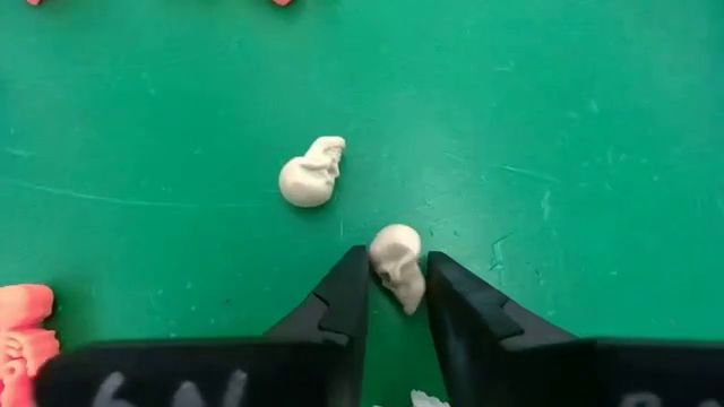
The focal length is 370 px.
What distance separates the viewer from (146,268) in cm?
11.0

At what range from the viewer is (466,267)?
0.354 feet

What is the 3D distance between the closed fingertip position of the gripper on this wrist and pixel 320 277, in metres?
0.02

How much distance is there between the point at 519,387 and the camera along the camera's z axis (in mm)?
54

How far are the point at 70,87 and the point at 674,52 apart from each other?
20.7 cm

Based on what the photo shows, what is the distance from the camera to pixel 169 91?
0.401 ft

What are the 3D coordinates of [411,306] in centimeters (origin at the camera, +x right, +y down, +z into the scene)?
(1.4, 2.9, 10.4)

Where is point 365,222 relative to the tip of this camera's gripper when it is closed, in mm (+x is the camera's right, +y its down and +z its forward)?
(-9, -13, 2)

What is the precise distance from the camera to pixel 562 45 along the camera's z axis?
0.413ft

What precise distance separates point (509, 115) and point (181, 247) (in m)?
0.11

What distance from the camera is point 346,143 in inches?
4.64

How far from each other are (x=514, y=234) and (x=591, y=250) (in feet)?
0.08

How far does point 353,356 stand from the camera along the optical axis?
0.07 m

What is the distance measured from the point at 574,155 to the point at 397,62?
0.213 feet

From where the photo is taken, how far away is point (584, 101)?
0.395 ft

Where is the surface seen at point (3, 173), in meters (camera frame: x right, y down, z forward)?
(-0.115, -0.010, 0.116)

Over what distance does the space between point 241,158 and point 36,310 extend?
0.235 feet

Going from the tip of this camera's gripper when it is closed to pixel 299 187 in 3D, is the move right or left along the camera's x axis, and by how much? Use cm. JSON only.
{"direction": "left", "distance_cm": 2.9}

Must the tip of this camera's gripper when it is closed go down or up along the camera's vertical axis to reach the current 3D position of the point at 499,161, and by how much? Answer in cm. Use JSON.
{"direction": "up", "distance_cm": 3.2}

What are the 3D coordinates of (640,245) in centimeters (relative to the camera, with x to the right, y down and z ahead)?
(8.4, 1.2, 10.9)

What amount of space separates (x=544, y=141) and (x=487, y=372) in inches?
3.18

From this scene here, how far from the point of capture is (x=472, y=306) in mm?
70
